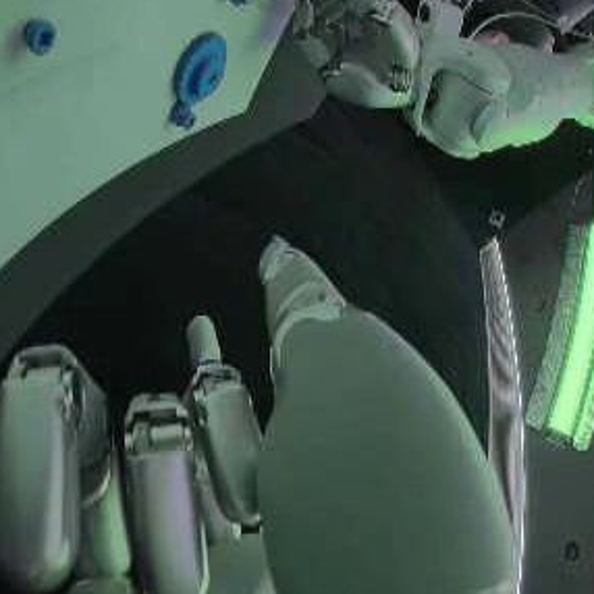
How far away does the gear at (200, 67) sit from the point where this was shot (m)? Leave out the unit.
0.222
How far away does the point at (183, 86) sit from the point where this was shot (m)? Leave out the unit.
0.223
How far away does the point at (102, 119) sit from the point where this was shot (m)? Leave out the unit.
0.174
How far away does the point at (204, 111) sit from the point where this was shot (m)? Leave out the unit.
0.306
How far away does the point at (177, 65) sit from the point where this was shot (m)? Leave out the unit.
0.210
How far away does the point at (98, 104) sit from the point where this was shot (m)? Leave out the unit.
0.161
